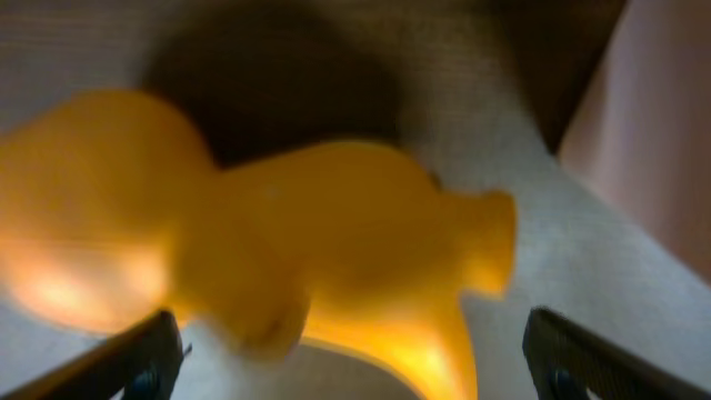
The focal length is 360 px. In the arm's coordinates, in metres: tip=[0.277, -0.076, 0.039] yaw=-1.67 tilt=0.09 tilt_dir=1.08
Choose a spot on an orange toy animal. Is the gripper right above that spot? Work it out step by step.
Orange toy animal: at (312, 242)
Where the gripper would land: (354, 327)
Error right in the picture ≈ -0.013 m
Error up in the picture ≈ 0.020 m
Picture right, in the arm's axes = (cos(yaw), sin(yaw)) = (cos(-1.67), sin(-1.67)) = (-0.099, -0.995)
Picture up, in the arm's axes = (-sin(yaw), cos(yaw)) = (0.995, -0.099)
Move = error right * picture right + error up * picture up = -0.013 * (-0.099, -0.995) + 0.020 * (0.995, -0.099) = (0.021, 0.011) m
Goal = tip + move = (0.277, -0.076) + (0.021, 0.011) = (0.298, -0.065) m
Length of the move = sqrt(0.021^2 + 0.011^2) = 0.024 m
Lined up (within 0.02 m)? 0.024 >= 0.02, so no
